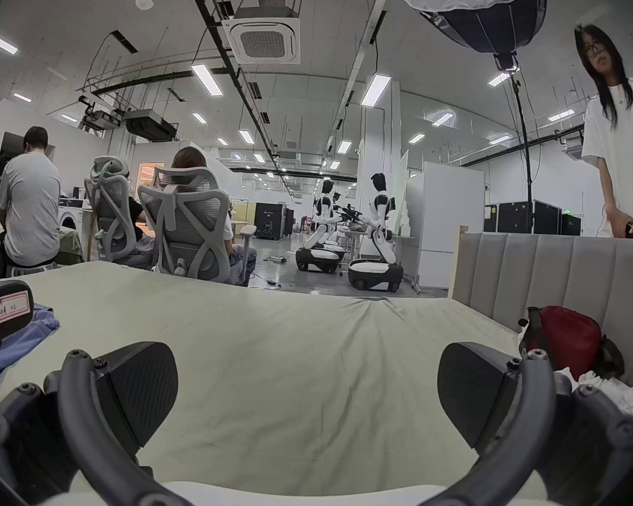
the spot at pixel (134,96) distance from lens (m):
4.53
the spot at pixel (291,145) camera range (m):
7.82
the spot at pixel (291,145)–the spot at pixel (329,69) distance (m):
3.36
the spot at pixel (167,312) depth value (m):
0.62
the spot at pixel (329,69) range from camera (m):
4.83
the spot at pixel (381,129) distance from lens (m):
5.50
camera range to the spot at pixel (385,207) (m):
2.78
